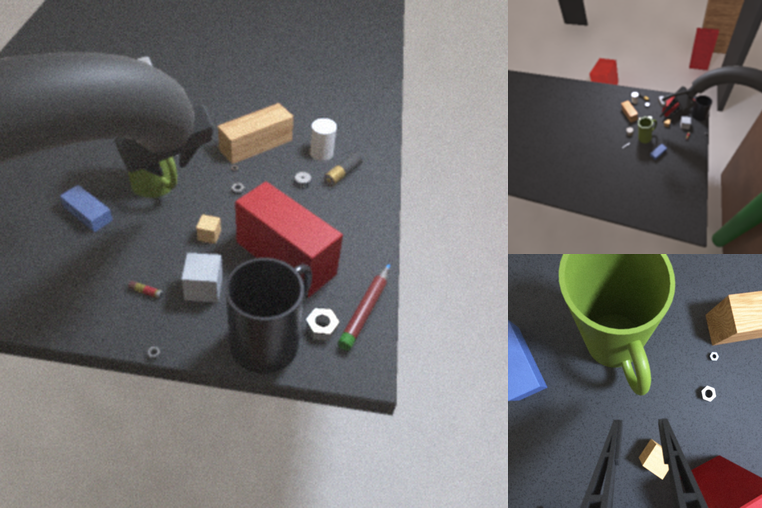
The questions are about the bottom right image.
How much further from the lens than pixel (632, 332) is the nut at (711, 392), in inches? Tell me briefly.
Around 4.7 inches deeper.
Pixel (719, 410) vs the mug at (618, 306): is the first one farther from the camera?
Yes
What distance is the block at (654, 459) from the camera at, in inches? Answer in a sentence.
Its depth is about 7.2 inches.
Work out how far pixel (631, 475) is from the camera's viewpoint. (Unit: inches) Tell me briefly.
8.0 inches, roughly.
